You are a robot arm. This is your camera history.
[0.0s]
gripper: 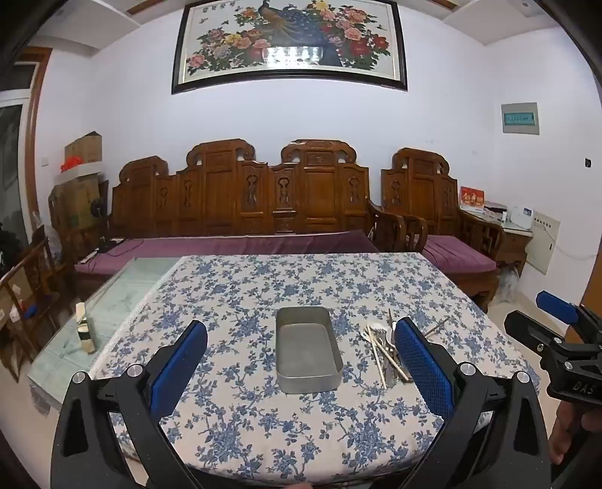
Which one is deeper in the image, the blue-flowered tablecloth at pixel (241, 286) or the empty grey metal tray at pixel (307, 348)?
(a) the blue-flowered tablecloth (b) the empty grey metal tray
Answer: (a) the blue-flowered tablecloth
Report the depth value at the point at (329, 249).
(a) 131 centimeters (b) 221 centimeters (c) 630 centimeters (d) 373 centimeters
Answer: (a) 131 centimeters
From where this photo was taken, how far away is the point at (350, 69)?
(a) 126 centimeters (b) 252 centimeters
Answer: (a) 126 centimeters
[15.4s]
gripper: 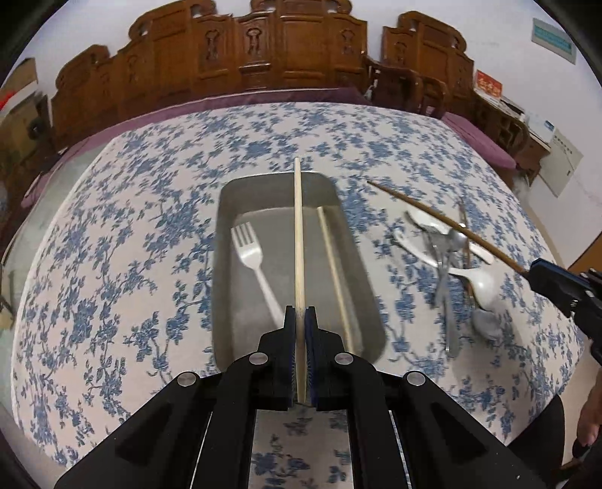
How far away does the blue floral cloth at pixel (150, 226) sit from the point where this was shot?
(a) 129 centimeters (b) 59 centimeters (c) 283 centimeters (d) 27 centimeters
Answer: (d) 27 centimeters
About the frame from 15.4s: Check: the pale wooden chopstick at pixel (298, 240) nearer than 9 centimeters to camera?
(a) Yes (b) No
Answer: (b) No
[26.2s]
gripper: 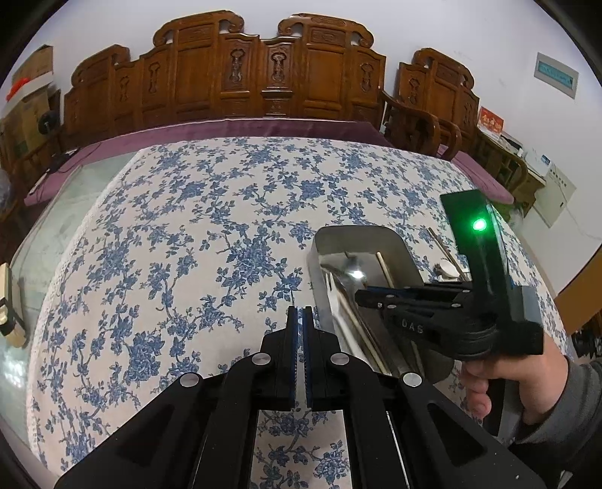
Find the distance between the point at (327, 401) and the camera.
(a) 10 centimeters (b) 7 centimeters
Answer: (b) 7 centimeters
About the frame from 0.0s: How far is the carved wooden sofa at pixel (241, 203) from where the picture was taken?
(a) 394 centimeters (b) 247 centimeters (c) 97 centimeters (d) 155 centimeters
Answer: (d) 155 centimeters
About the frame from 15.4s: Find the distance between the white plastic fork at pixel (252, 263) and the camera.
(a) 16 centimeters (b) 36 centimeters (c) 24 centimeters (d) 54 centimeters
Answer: (c) 24 centimeters
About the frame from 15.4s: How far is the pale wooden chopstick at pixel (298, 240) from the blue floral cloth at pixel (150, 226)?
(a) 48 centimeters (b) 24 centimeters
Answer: (b) 24 centimeters
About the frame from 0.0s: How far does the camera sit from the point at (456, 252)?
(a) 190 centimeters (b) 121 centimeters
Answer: (b) 121 centimeters
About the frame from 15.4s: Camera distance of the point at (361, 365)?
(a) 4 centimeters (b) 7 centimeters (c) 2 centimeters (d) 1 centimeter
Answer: (b) 7 centimeters
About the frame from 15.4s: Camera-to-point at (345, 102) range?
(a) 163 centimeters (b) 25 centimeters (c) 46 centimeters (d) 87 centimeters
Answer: (d) 87 centimeters
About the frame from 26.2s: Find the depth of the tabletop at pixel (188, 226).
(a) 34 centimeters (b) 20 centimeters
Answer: (a) 34 centimeters
